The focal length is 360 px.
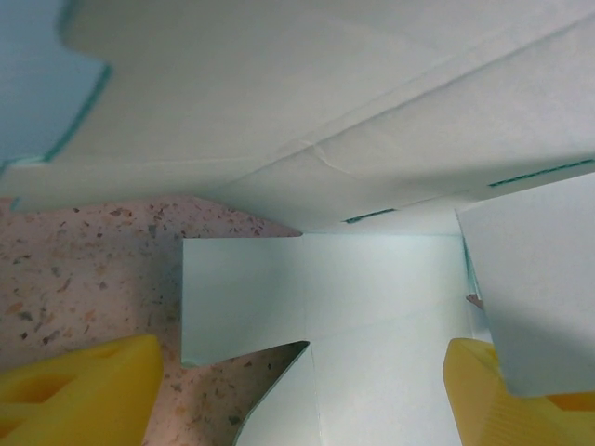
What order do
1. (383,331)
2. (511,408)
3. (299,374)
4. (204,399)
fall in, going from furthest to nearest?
(383,331), (299,374), (204,399), (511,408)

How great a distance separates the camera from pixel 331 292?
156 mm

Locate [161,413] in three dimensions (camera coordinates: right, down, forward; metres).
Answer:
(-0.040, 0.056, 0.106)

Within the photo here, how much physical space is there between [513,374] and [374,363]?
0.345 ft

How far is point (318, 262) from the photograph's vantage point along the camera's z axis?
15.5 centimetres

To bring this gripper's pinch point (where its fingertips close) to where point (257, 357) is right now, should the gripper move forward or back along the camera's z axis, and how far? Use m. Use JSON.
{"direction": "forward", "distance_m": 0.037}

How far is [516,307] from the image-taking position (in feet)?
0.183

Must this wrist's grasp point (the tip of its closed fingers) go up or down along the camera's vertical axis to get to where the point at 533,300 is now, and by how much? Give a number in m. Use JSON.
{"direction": "up", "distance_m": 0.022}

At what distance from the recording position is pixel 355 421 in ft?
0.488

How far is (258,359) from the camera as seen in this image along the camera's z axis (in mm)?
130

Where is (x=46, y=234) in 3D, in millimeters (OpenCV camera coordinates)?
(-69, 3, 99)

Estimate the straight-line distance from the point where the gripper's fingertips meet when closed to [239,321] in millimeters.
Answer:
38

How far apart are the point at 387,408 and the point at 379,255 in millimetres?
69

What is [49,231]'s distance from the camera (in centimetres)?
9.9

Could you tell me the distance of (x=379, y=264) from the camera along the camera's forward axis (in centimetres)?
17.6

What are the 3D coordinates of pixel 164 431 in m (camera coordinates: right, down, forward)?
(-0.039, 0.061, 0.105)

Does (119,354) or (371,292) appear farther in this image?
(371,292)

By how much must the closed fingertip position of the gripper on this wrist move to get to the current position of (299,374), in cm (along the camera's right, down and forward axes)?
(0.0, 2.3, 4.3)

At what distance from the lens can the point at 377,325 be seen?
168 millimetres

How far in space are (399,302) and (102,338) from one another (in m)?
0.131

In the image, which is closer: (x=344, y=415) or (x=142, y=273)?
(x=142, y=273)

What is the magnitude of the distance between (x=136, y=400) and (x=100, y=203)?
57 mm

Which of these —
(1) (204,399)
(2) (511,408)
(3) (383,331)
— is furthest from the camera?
(3) (383,331)

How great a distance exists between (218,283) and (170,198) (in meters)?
0.034

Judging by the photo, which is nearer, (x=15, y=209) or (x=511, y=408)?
(x=511, y=408)

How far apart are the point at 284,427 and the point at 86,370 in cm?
8.0

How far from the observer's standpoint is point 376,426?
0.507ft
